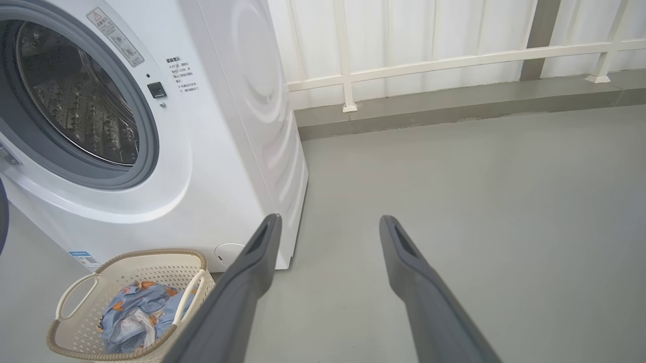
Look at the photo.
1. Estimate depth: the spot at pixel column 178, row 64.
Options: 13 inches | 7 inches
13 inches
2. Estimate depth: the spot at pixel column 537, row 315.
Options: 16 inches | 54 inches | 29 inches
16 inches
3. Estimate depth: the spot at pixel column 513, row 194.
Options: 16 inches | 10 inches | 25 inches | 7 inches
25 inches
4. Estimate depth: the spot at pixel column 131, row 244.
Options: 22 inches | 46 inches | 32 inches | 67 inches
22 inches
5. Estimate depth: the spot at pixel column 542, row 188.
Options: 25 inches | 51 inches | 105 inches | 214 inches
25 inches
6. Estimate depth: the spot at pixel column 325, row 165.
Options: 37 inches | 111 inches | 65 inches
37 inches
